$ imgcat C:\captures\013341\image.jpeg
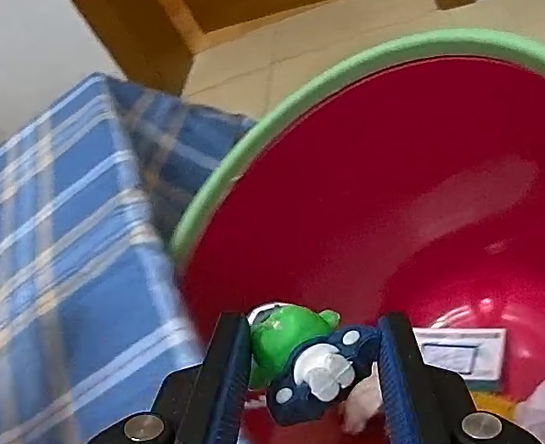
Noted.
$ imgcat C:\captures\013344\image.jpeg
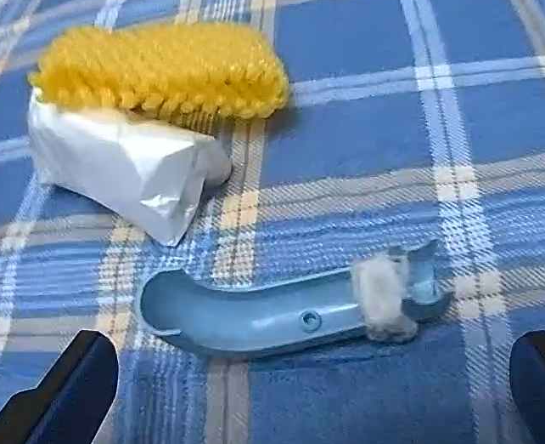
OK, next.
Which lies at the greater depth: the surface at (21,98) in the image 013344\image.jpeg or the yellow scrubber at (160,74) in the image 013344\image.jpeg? surface at (21,98) in the image 013344\image.jpeg
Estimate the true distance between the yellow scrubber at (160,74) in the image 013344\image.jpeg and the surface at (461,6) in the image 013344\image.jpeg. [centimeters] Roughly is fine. 13
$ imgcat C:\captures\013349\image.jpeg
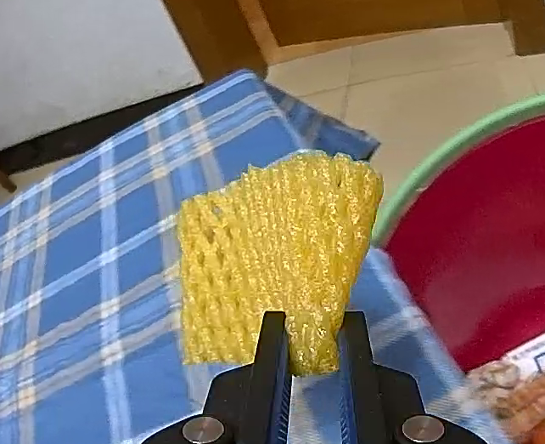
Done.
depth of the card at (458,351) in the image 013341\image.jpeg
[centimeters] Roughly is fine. 39
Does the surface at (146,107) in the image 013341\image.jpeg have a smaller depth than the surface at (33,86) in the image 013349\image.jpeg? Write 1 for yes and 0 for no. 1
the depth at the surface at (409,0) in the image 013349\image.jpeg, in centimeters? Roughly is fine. 145
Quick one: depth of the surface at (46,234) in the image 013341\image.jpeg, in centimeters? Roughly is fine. 30
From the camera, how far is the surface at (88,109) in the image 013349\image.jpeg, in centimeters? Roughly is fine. 169
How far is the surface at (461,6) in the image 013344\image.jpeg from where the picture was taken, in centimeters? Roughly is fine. 20
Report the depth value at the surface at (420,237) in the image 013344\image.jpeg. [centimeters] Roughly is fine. 14
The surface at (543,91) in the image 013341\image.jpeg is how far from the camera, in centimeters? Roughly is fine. 22
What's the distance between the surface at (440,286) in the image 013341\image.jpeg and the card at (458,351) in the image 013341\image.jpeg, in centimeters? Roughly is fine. 6
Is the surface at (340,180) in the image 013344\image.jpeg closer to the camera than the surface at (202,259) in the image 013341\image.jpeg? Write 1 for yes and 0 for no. 1
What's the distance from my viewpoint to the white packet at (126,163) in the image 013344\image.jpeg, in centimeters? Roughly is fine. 15
